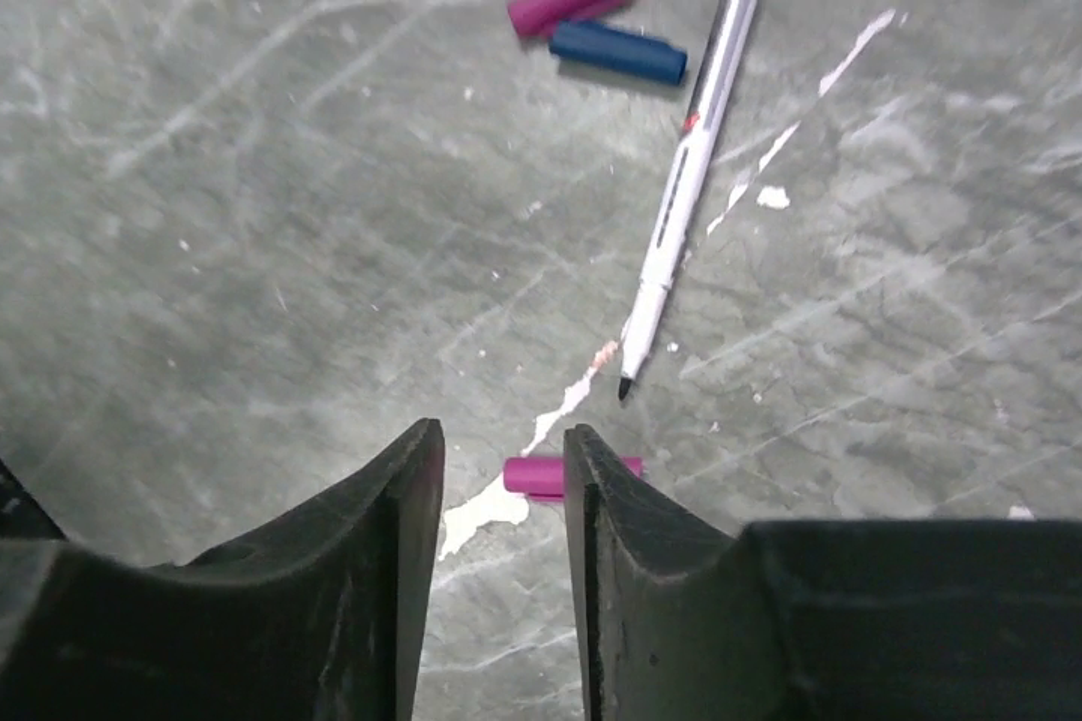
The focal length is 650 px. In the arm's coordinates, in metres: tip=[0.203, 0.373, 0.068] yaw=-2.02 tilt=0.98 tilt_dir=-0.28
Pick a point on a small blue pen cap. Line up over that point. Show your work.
Small blue pen cap: at (589, 44)
Spot straight below the gripper: (557, 432)
Gap right in the image ≈ 0.013 m
Gap up in the image ≈ 0.121 m
Image right, in the arm's axes = (cos(yaw), sin(yaw)) = (cos(-2.02), sin(-2.02)) = (-0.434, -0.901)
Image up, in the arm's axes = (-sin(yaw), cos(yaw)) = (0.901, -0.434)
Move = gap right × image right + gap up × image up = 0.013 × (-0.434, -0.901) + 0.121 × (0.901, -0.434) = (0.103, -0.064) m
Target = tip + move = (0.203, 0.373) + (0.103, -0.064) = (0.306, 0.309) m
Length of the move = √(0.103² + (-0.064)²) = 0.121 m
Lined up before moving (within 0.02 m)? 0.121 ≥ 0.02, so no
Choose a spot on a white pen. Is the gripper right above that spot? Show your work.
White pen: at (634, 331)
Spot straight below the gripper: (557, 432)
Gap right in the image ≈ 0.025 m
Gap up in the image ≈ 0.031 m
Image right, in the arm's axes = (cos(yaw), sin(yaw)) = (cos(-2.02), sin(-2.02)) = (-0.434, -0.901)
Image up, in the arm's axes = (-sin(yaw), cos(yaw)) = (0.901, -0.434)
Move = gap right × image right + gap up × image up = 0.025 × (-0.434, -0.901) + 0.031 × (0.901, -0.434) = (0.017, -0.036) m
Target = tip + move = (0.203, 0.373) + (0.017, -0.036) = (0.220, 0.337) m
Length of the move = √(0.017² + (-0.036)²) = 0.040 m
Lined up (within 0.02 m)? 0.040 ≥ 0.02, so no
